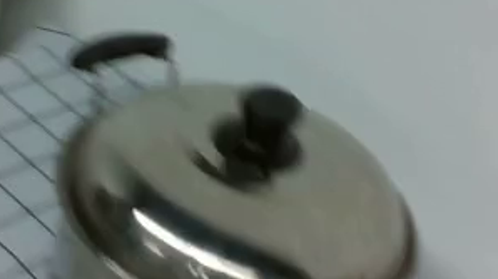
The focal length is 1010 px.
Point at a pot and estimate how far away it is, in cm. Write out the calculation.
Position in the image: (234, 226)
Endpoints: (62, 225), (410, 270)
Span in pixels = √((410 − 62)² + (270 − 225)²) = 351 px
True span ≈ 20.6 cm
Depth = focal length × true span ÷ span in pixels = 1010 × 20.6 ÷ 351 = 59.3 cm
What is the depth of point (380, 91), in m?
0.796
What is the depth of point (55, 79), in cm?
87.2
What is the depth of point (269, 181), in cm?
60.3
